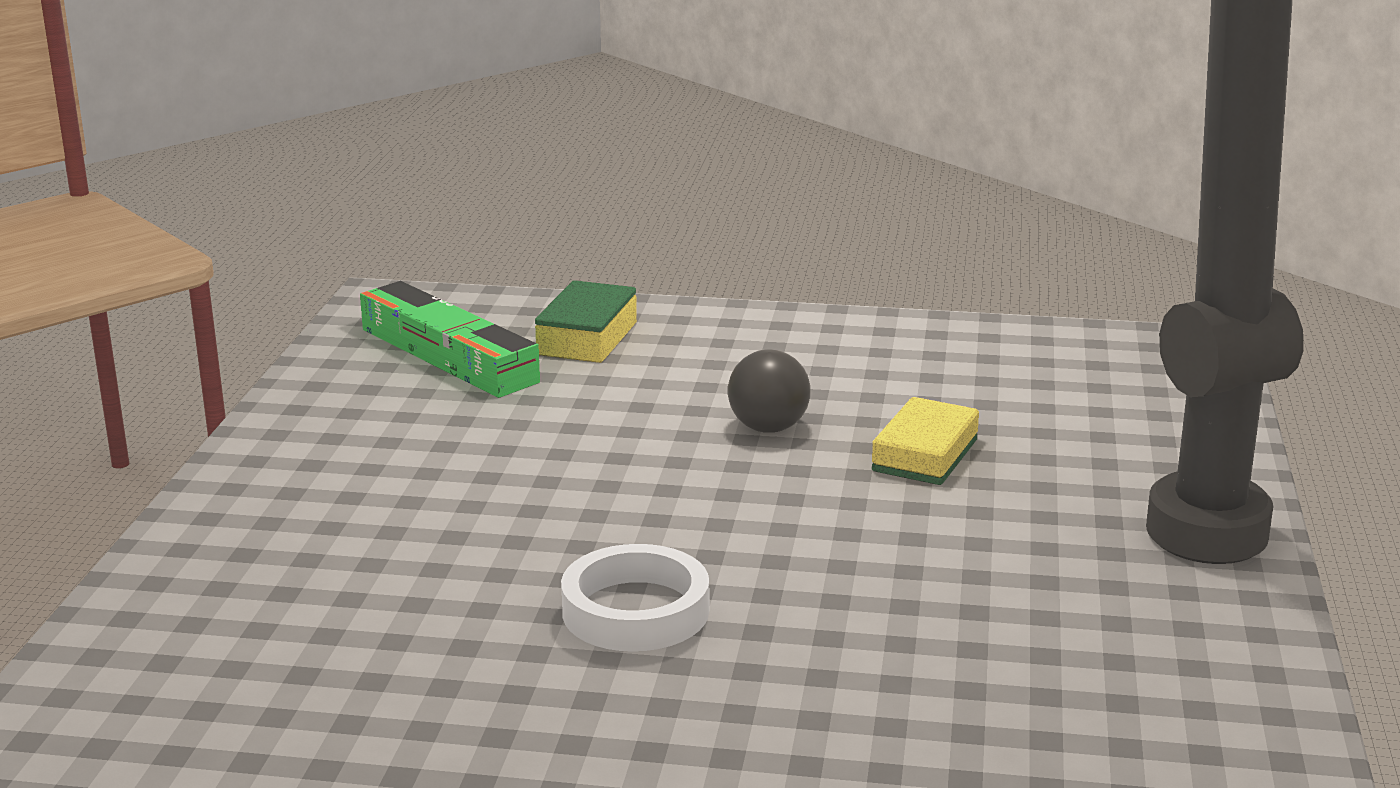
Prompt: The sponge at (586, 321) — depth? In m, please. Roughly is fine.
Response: 1.6 meters.

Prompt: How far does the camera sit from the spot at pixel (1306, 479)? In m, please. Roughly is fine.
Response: 3.0 meters.

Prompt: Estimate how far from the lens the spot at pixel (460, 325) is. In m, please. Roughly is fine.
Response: 1.6 meters.

